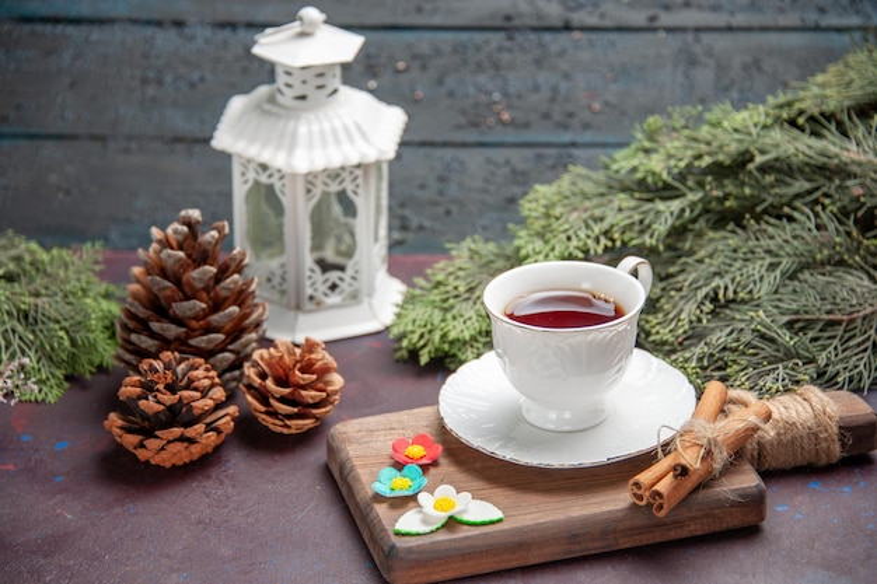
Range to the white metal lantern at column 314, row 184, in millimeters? About 1102mm
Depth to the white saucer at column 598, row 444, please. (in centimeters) About 95.3cm
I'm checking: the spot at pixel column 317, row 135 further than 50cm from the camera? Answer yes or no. Yes
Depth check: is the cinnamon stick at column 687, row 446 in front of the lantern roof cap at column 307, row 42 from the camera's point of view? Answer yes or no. Yes
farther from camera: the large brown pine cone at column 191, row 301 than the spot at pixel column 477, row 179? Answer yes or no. No
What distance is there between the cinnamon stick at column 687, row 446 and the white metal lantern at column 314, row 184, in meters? About 0.312m
